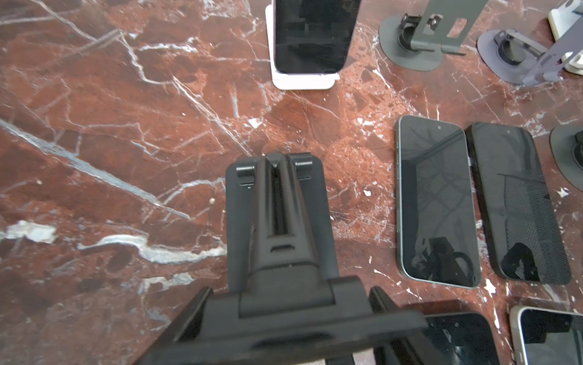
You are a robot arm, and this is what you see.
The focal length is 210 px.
Depth of the black stand plate at (234, 220) from the viewer? Report lengths in mm. Number only.

150

Which would the camera see as farther away: the point at (99, 84) or the point at (183, 321)?

point at (99, 84)

What's the distance to the point at (161, 179) from the camera position? Report lengths in mm. Number only.

178

is the point at (108, 69) nearer to camera compared to the point at (286, 266)
Write 1 for yes and 0 for no.

0

Could you work out the distance between the point at (286, 266) and the black stand plate at (234, 220)? Report lengths in mm. Number only.

78

Tell me how far into the scene the point at (118, 200) sits, measured from the camera. Report lengths in mm. Number only.

169

